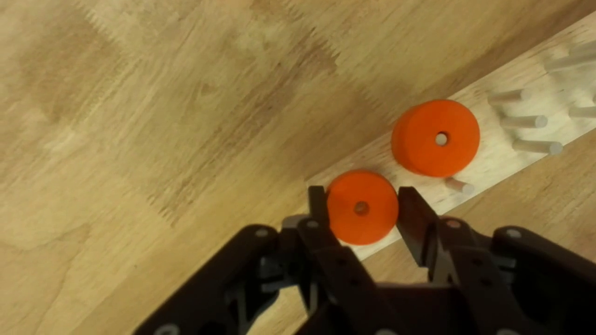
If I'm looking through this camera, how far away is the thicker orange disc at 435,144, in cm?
Roughly 15.6 cm
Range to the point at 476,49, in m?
Roughly 0.186 m
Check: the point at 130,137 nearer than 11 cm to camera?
Nope
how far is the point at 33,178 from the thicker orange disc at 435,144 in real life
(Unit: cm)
Roughly 21.7 cm
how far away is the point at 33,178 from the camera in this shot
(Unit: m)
Roughly 0.193 m
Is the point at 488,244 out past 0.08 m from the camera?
Yep
